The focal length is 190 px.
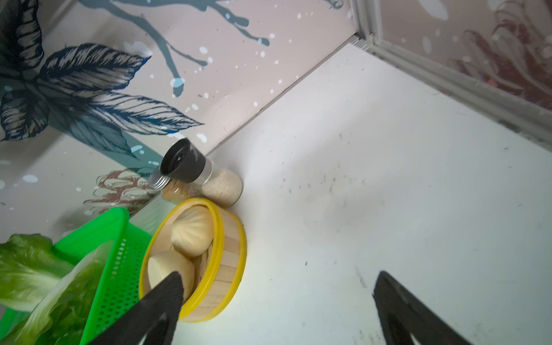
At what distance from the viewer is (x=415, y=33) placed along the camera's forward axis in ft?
1.162

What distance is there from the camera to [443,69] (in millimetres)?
335

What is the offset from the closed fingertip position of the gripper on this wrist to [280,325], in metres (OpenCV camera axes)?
(0.004, 0.127, 0.143)

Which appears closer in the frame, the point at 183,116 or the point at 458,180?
the point at 458,180

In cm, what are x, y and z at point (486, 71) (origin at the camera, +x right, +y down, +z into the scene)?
(30.5, -13.5, 28.1)

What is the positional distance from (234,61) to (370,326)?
48.5 centimetres

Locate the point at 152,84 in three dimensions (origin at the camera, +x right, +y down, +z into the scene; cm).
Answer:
(-26.8, -17.2, 41.6)

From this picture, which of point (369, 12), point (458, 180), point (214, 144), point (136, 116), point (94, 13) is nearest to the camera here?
point (458, 180)

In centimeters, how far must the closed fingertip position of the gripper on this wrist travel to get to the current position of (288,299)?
18.4

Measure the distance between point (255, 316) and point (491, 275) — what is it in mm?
254

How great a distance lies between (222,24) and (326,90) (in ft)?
0.796

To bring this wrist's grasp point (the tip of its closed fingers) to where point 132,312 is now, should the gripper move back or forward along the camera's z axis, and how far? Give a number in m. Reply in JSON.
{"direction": "back", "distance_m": 0.026}

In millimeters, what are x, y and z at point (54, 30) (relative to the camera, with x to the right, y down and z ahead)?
(-373, -218, 323)

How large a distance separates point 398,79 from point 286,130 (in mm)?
204

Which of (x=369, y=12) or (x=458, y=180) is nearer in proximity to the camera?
(x=458, y=180)

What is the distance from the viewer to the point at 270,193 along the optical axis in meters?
0.336

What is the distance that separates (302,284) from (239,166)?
0.245 meters

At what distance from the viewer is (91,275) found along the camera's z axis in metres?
0.336

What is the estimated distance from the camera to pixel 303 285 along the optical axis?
0.807 feet

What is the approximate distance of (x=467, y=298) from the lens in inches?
6.87

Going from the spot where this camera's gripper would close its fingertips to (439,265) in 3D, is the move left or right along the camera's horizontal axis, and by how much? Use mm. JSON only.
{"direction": "right", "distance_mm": 162}

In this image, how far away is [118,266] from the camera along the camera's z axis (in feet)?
1.046

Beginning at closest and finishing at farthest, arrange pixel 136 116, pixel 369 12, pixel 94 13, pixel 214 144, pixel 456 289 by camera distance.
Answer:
pixel 456 289, pixel 94 13, pixel 369 12, pixel 136 116, pixel 214 144

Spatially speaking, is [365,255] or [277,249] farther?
[277,249]

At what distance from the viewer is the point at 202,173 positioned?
30.3 cm

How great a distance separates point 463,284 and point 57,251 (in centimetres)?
74.7

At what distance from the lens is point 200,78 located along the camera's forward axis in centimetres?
43.7
